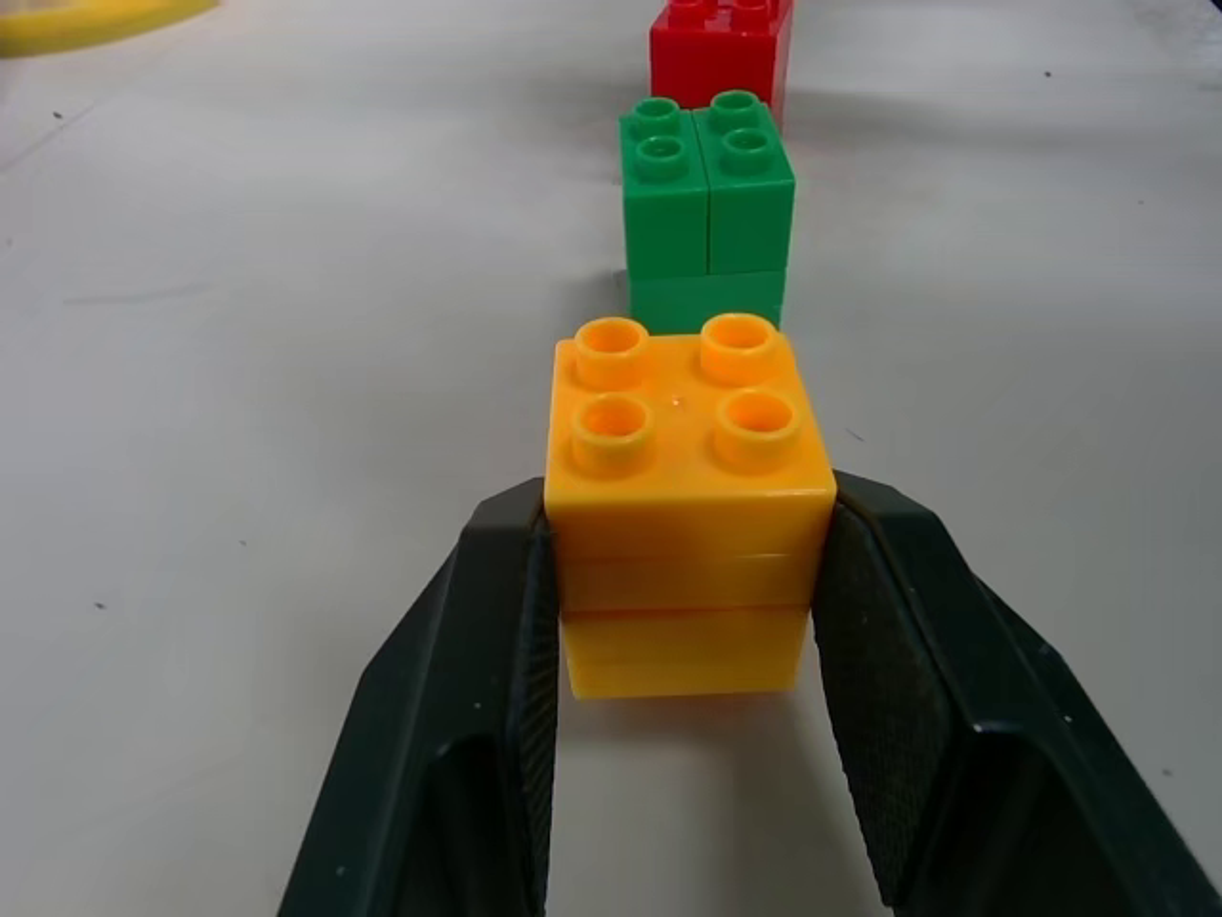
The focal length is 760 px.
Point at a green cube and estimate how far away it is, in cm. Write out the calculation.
Location: (749, 170)
Edges: (708, 185), (793, 176)
Apparent size = √((793 - 708)² + (185 - 176)²) = 85 px
Real size ≈ 1.4 cm
Distance = focal length · real size / apparent size = 760 · 1.4 / 85 = 12.5 cm
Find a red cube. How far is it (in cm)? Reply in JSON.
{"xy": [711, 46], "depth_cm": 17.3}
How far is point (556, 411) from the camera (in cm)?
9.1
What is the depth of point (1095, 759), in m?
0.058
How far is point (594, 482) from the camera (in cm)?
8.1
